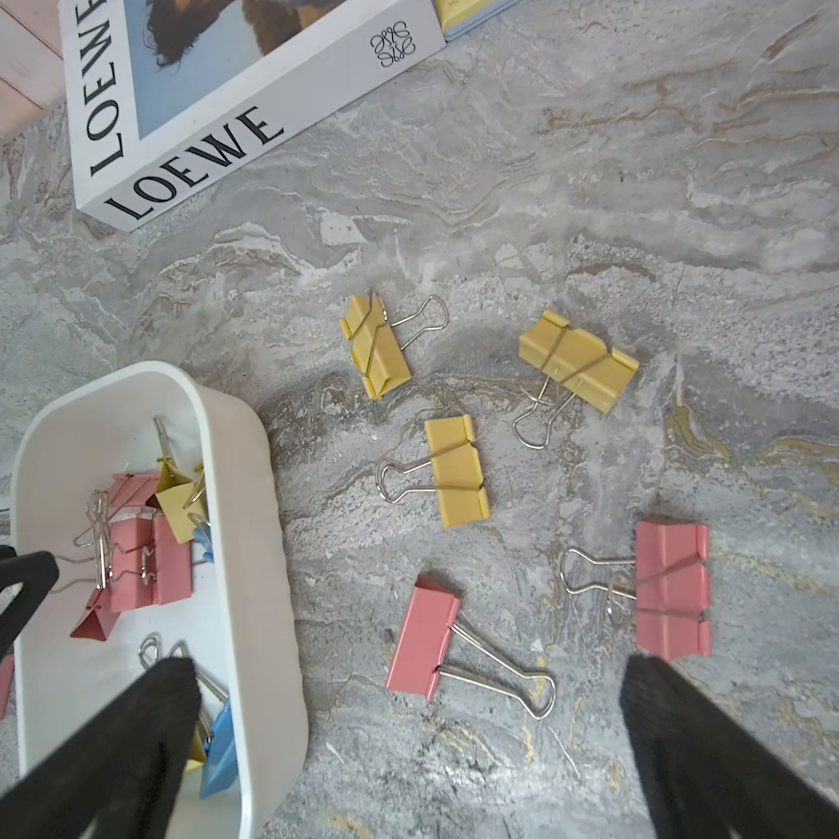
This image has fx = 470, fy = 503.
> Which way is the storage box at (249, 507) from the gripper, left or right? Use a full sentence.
Compared with the jaws, the storage box at (249, 507) is off to the left.
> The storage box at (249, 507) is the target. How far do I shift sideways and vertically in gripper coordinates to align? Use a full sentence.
The sideways and vertical offset from the gripper's axis to the storage box at (249, 507) is 9.0 cm left and 6.8 cm down.
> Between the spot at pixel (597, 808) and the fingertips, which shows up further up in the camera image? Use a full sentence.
The fingertips are further up in the camera image.
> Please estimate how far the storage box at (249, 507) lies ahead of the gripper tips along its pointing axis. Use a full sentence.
Along where the gripper points, the separation between its tips and the storage box at (249, 507) is 14.2 cm.
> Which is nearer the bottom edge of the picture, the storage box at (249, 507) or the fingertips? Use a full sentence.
The fingertips are nearer the bottom of the picture than the storage box at (249, 507).
